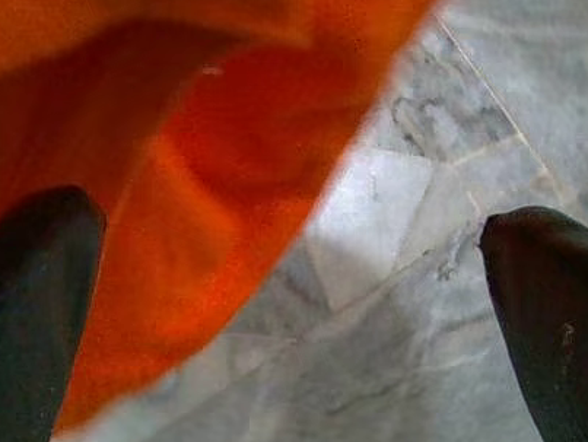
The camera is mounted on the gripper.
1. Find the depth of pixel (x=62, y=358). I need it in cm.
9
2. What is the depth value of pixel (x=391, y=365)? I need it in cm.
78
3. Estimate the camera's range to pixel (x=504, y=320). I need it in cm.
10
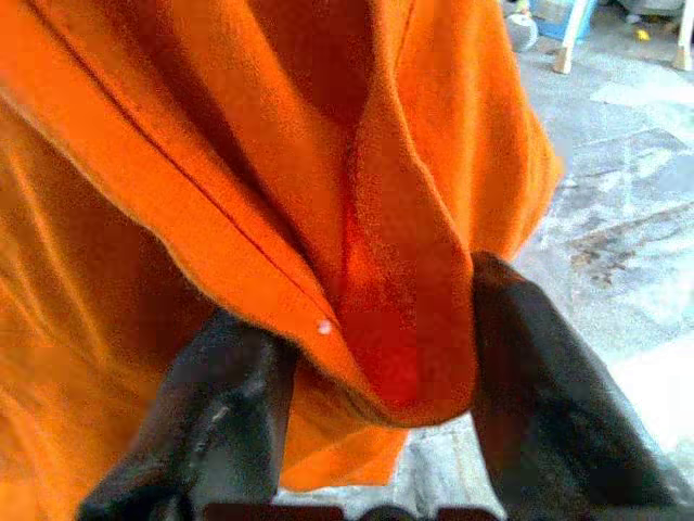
4. Find the depth of pixel (x=392, y=322). I need it in cm.
8
5. What is the depth value of pixel (x=264, y=332)? I need it in cm.
6
6. Estimate the camera's range to pixel (x=625, y=320). I need it in cm.
100
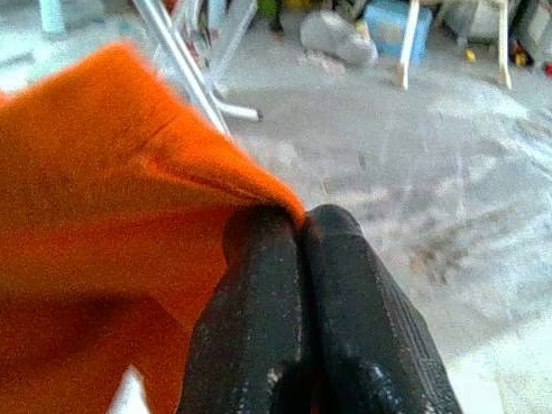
7. Find the depth of pixel (x=474, y=379). I need it in cm.
94
8. What is the depth value of pixel (x=463, y=237)? I need it in cm.
124
9. Estimate the camera's range to pixel (x=431, y=269). I need it in cm.
115
